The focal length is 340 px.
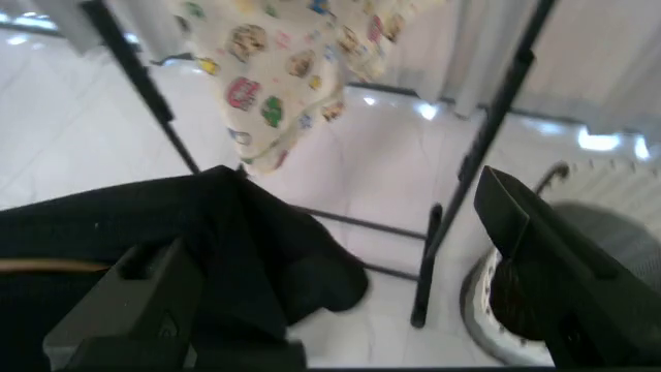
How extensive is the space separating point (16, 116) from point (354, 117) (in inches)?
60.82

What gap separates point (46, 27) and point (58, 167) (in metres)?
1.022

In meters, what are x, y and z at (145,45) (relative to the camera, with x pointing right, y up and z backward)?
(-0.870, 0.665, -1.565)

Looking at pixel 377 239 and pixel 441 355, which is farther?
pixel 377 239

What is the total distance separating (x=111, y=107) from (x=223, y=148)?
617 mm

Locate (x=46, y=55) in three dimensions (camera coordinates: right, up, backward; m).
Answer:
(-1.492, 0.693, -1.739)

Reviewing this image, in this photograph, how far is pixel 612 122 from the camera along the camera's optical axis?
119.6cm

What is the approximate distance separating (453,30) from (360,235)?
77.3cm

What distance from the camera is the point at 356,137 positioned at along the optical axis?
1348mm

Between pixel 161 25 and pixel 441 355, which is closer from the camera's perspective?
pixel 441 355

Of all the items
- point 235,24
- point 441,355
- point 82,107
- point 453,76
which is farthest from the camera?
point 82,107

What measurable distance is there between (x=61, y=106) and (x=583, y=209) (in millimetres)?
2029

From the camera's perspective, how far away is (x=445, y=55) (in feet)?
3.998

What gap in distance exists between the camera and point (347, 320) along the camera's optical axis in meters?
0.968

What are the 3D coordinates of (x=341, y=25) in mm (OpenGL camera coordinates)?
(20, 249, -515)

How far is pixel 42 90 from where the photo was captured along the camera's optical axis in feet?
5.210

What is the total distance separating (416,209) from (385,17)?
69.9 cm

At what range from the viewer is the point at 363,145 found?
4.351 ft

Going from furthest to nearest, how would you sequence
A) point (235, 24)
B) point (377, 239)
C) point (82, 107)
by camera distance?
point (82, 107)
point (377, 239)
point (235, 24)

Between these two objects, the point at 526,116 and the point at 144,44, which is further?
the point at 144,44

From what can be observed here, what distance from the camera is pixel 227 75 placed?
1.338 ft

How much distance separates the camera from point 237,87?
16.76 inches

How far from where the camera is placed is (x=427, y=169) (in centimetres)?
124.2
